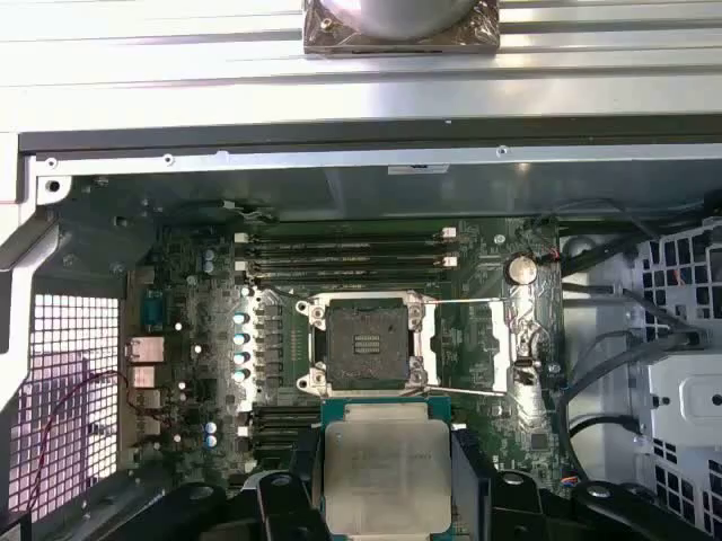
The range from the camera to point (430, 156) is 18.3 centimeters.
The distance between the lens and point (598, 489) is 10.8 centimeters.
Between point (240, 197) and point (677, 315), the distance is 29.5 centimeters.
The direct distance between point (236, 462) and point (244, 346) works out to 8.3 centimeters.
Straight-line distance, point (430, 156) to point (598, 489): 12.9 centimeters.
The estimated depth of point (236, 462) from the camera is 32.0 centimeters.
Point (677, 315) has a depth from the camera of 29.3 centimeters.
